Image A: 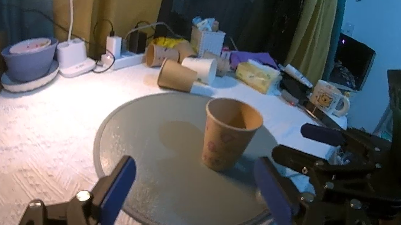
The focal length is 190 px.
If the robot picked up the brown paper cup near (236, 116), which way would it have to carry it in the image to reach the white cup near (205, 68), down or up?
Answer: up
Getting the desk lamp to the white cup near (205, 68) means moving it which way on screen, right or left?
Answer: right
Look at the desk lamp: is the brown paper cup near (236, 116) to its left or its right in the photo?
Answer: right
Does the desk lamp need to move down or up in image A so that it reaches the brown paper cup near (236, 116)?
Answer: down
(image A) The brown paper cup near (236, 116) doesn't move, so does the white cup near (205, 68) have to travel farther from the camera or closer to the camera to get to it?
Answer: closer
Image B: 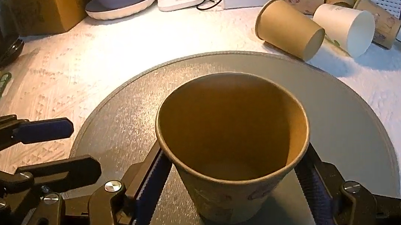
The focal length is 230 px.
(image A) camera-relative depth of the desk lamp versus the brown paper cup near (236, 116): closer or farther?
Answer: farther
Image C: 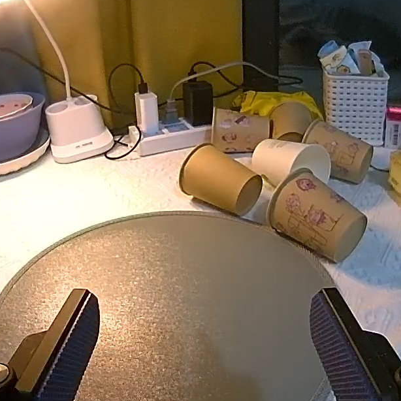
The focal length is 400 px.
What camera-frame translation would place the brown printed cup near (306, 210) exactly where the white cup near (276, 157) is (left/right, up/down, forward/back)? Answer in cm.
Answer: 1.0 cm to the left, 5.7 cm up, 10.2 cm forward
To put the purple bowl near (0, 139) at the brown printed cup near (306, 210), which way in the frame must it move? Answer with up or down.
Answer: down
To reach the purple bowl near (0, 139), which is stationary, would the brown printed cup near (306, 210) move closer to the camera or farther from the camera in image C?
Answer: farther
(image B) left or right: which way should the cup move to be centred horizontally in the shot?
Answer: left
